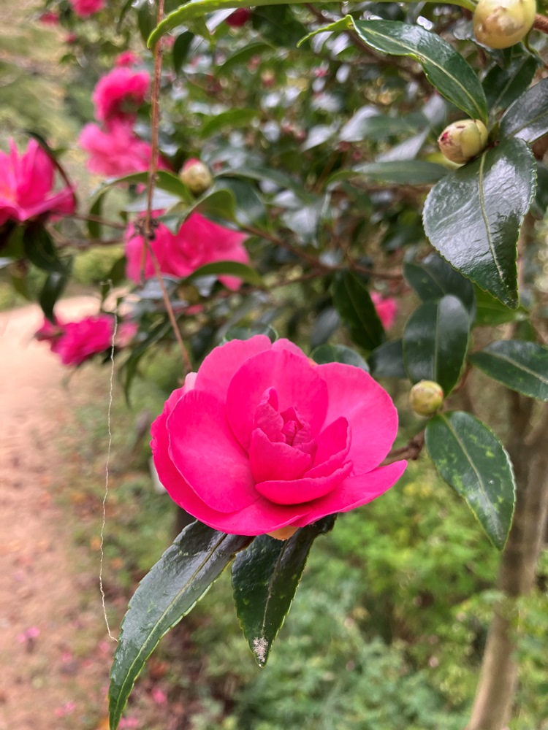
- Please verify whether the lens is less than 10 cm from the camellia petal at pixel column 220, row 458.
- nope
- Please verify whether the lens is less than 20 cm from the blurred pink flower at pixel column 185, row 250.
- nope
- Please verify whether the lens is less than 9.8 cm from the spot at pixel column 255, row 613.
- nope
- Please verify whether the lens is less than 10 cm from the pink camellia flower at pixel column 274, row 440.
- nope
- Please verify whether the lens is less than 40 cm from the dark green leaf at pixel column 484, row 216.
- yep
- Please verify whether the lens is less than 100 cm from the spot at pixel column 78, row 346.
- yep
